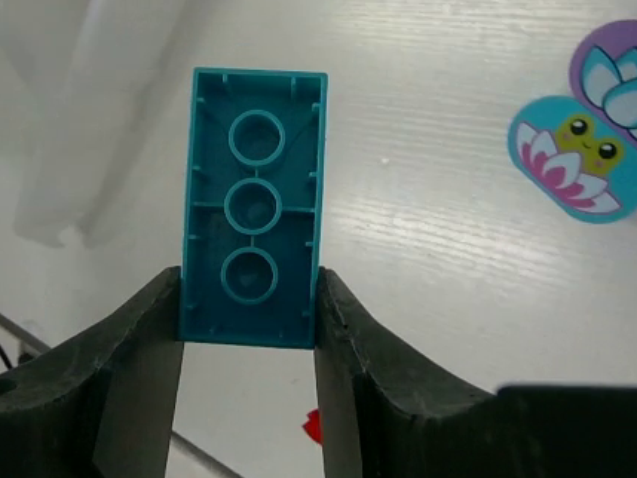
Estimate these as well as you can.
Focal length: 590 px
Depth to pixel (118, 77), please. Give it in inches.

about 16.4 inches

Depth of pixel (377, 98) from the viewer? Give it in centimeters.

about 33.9 centimeters

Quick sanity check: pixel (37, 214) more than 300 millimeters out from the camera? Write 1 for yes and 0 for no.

1

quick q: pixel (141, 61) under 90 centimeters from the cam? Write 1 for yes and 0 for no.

1

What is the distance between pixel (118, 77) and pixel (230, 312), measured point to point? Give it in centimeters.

about 34.2 centimeters

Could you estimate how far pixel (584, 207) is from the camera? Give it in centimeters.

about 25.9 centimeters

